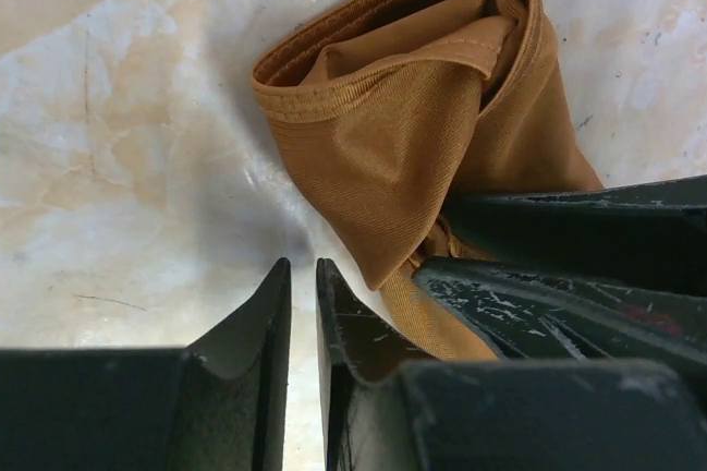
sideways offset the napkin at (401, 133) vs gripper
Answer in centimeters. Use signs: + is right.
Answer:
2.4
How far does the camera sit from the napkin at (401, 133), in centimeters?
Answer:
11.7
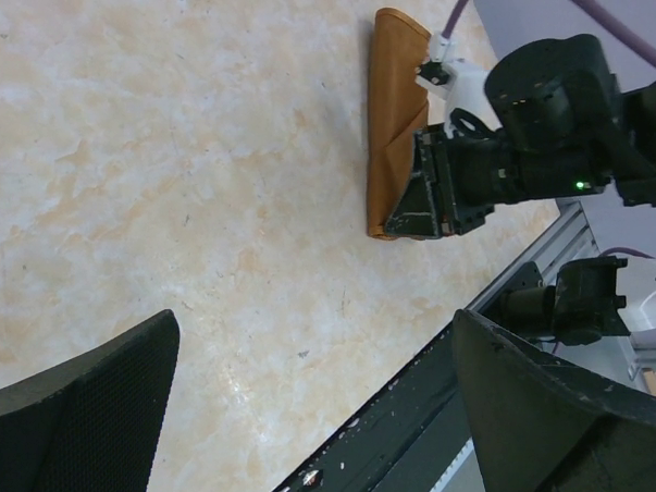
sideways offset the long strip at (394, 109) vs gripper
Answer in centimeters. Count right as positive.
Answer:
8.6
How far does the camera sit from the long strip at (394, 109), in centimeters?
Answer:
51.8
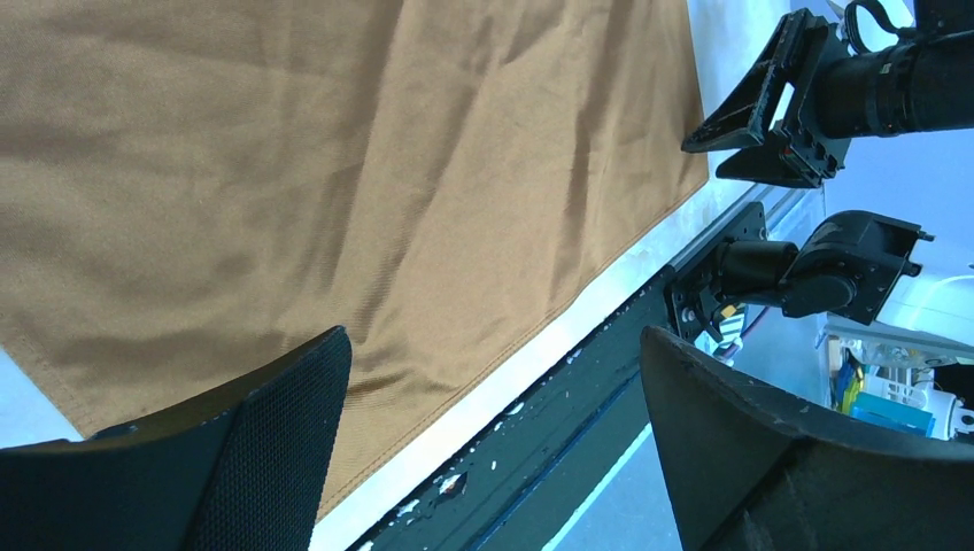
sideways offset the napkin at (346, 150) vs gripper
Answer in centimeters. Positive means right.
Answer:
-7.2
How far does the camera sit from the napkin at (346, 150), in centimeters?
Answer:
24.0
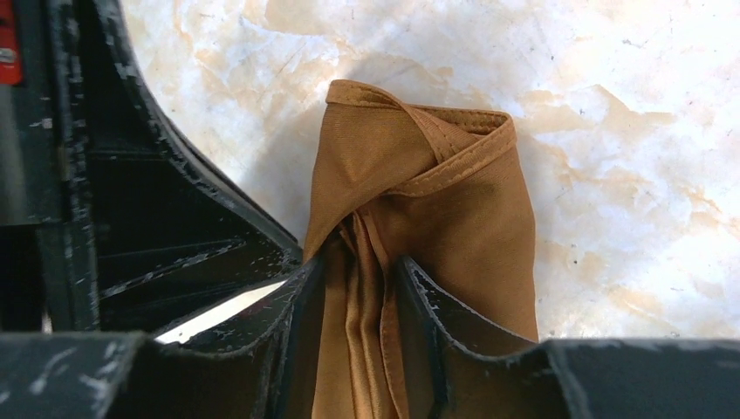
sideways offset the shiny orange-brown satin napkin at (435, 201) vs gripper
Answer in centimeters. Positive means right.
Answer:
2.7
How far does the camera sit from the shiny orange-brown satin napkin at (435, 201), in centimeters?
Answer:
13.4
